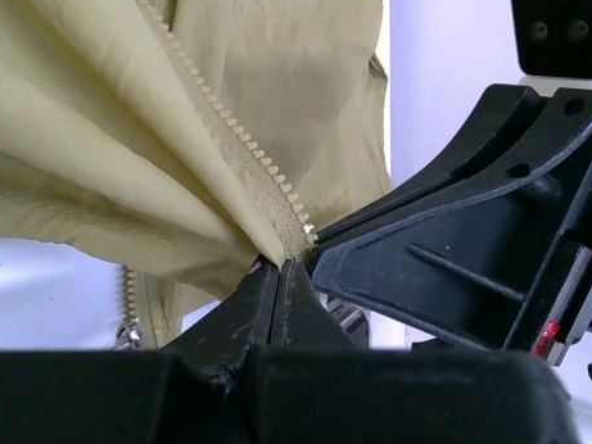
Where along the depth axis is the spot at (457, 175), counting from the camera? 182 millimetres.
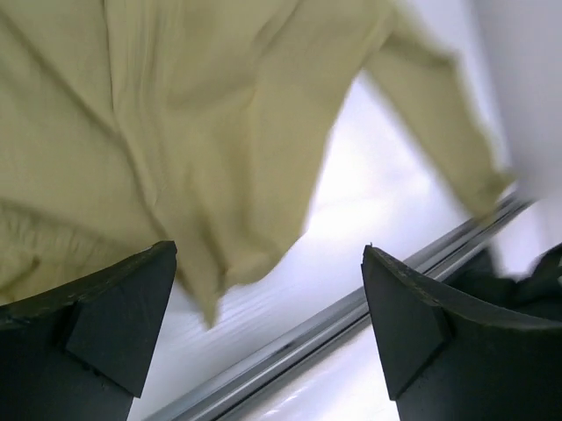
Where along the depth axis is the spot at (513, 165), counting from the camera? 620 millimetres.
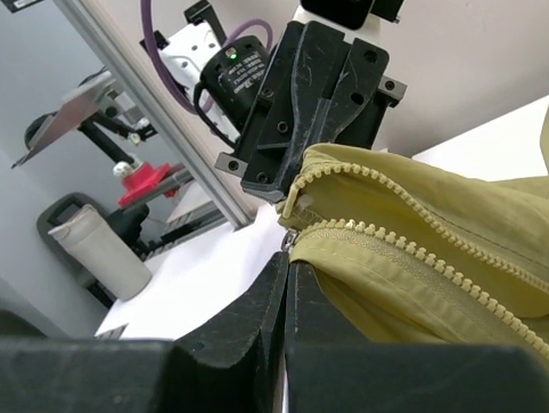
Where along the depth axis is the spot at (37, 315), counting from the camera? 2561 millimetres.
